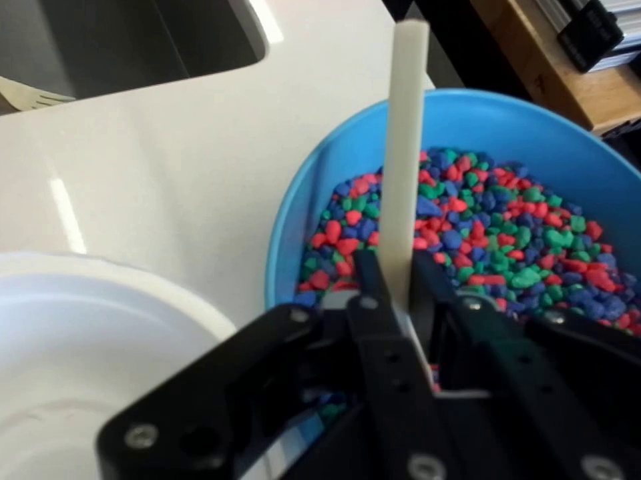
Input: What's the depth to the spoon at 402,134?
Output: Maybe 151 millimeters.
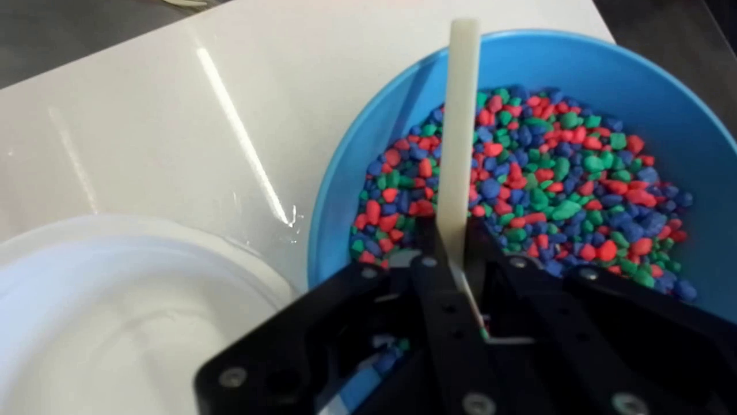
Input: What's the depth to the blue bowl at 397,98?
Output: Maybe 160 millimeters.
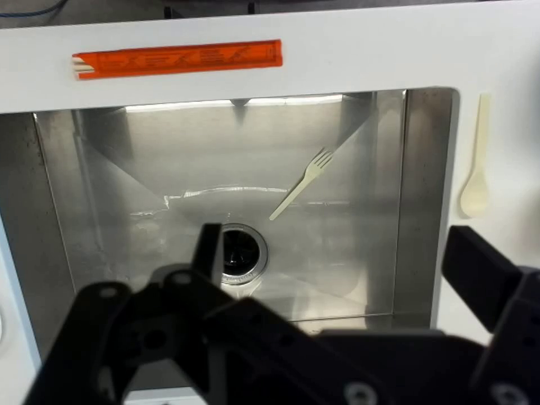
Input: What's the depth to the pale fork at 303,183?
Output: Maybe 671 millimeters.
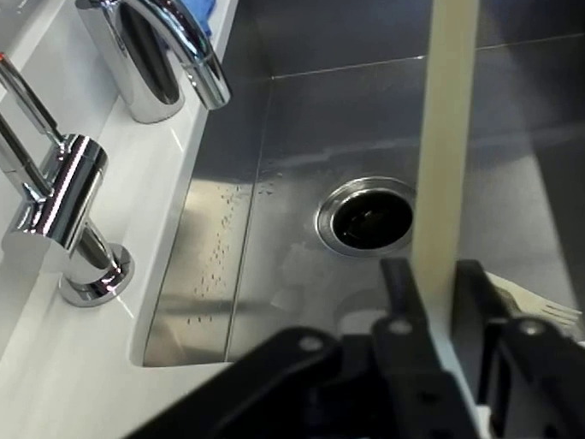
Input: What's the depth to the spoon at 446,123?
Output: Maybe 149 millimeters.
